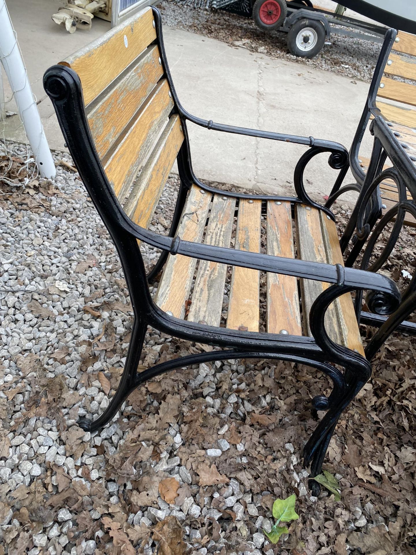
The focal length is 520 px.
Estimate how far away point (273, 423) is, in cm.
123.3
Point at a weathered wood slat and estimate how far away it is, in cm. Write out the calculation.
Position in the image: (344, 299)
Opposite edges: (323, 212), (363, 355)
Apparent span = sqrt((363 - 323)^2 + (355 - 212)^2) = 148 px
Real span ≈ 31.4 cm
Depth = focal length * real span / apparent span = 520 * 31.4 / 148 = 110.3 cm
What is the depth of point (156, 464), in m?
1.126
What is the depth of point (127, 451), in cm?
113.4
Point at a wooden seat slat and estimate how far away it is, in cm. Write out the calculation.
Position in the image: (313, 254)
Opposite edges: (304, 205), (332, 340)
Apparent span = sqrt((332 - 304)^2 + (340 - 205)^2) = 138 px
Real span ≈ 31.7 cm
Depth = focal length * real span / apparent span = 520 * 31.7 / 138 = 119.4 cm
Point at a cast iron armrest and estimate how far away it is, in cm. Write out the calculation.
Position in the image: (278, 266)
Opposite edges: (121, 223), (400, 297)
Apparent span = sqrt((400 - 121)^2 + (297 - 223)^2) = 289 px
Real span ≈ 46.9 cm
Depth = focal length * real span / apparent span = 520 * 46.9 / 289 = 84.4 cm
